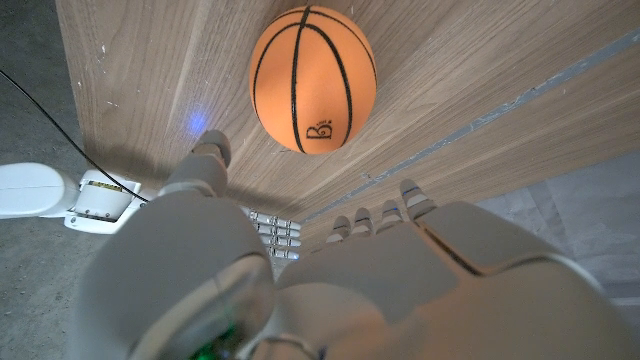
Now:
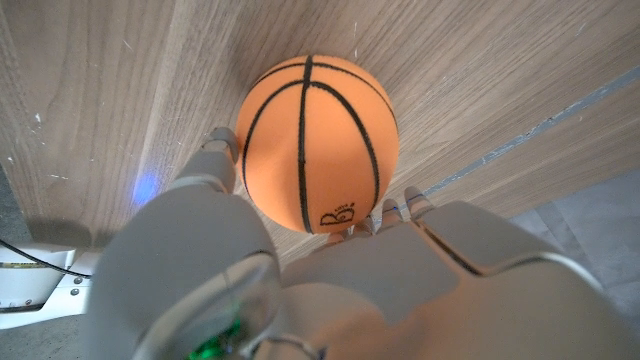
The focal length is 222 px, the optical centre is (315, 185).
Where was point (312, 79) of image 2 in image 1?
[307, 22]
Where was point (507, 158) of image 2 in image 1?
[495, 127]
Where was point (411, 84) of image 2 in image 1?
[400, 43]
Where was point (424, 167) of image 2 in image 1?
[415, 128]
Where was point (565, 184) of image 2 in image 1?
[556, 162]
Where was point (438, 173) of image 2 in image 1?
[429, 136]
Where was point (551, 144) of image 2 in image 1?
[537, 116]
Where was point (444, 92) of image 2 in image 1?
[430, 53]
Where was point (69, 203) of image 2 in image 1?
[117, 130]
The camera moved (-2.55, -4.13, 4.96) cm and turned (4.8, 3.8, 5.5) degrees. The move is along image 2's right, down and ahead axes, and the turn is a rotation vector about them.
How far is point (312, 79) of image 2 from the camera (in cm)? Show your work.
Match in image 1: (307, 22)
Lens distortion: small, but non-square pixels can throw off triangulation
Estimated depth ≈ 11.0 cm
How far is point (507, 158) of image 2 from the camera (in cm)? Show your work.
Match in image 1: (495, 127)
Lens distortion: small
With the camera's turn undone = (495, 127) rotated by (-4.8, -3.8, -5.5) degrees = (464, 134)
Shift in x = 464 − 507 = -43 px
Pixels from centre = 464 − 315 = 149 px
Depth = (focal length × move right − pixels from centre × move ahead) / shift = (222 × (-2.55) − 149 × 4.96) / (-43) = (-566.1 − 739.04) / (-43) = -1305.14 / (-43) = 30.4 cm
